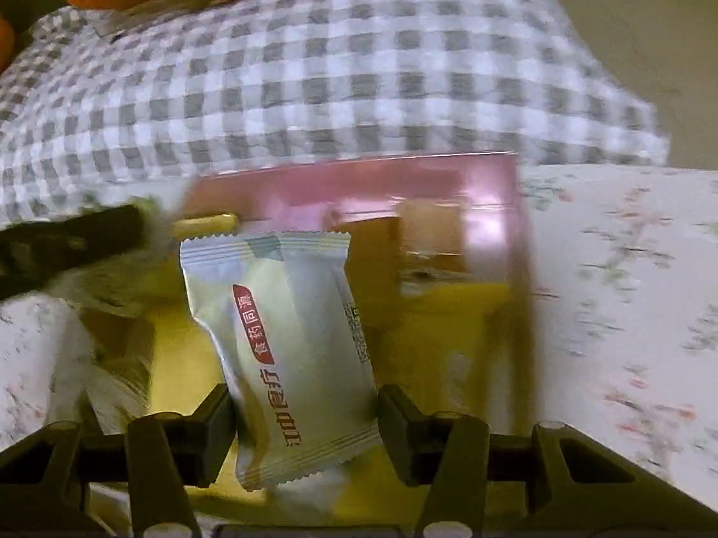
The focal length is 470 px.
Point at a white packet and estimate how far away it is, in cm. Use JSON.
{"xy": [273, 300], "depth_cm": 13.9}
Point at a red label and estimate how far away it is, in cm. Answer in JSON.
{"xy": [252, 324], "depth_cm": 13.6}
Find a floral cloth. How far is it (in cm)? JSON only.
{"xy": [676, 286], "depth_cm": 20.7}
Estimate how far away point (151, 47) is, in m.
0.361
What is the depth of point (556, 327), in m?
0.222
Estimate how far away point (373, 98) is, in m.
0.280
